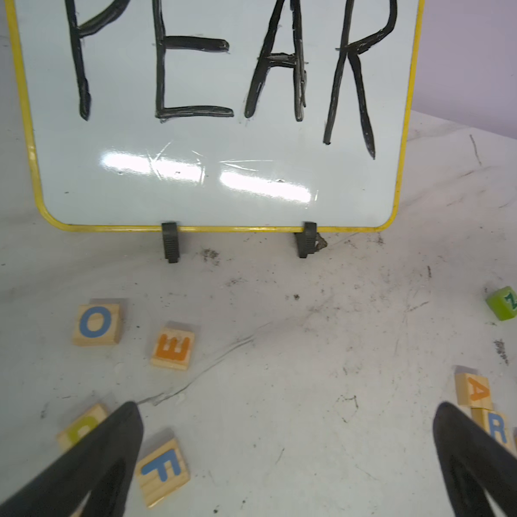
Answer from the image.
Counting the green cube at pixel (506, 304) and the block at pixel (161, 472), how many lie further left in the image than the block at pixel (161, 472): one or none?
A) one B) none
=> B)
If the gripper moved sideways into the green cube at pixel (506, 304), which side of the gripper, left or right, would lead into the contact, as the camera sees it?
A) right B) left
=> A)
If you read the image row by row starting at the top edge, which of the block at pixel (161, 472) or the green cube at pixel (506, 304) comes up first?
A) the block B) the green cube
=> B)
